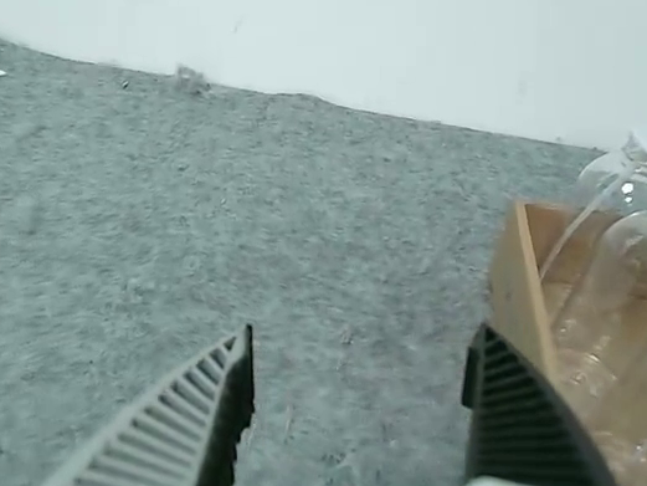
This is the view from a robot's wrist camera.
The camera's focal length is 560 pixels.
Where along the depth axis is the surface at 267,46, counting from the camera?
[A] 87 centimeters [B] 46 centimeters
[B] 46 centimeters
From the camera, how far is the surface at 489,55?
[A] 77 centimeters [B] 45 centimeters [C] 133 centimeters
[B] 45 centimeters
i need the depth for the surface at 222,245
[A] 55 centimeters [B] 20 centimeters [C] 33 centimeters
[C] 33 centimeters
Compute the depth of the surface at 49,19 in camera coordinates.
[A] 31 centimeters [B] 72 centimeters [C] 47 centimeters [D] 110 centimeters
[C] 47 centimeters
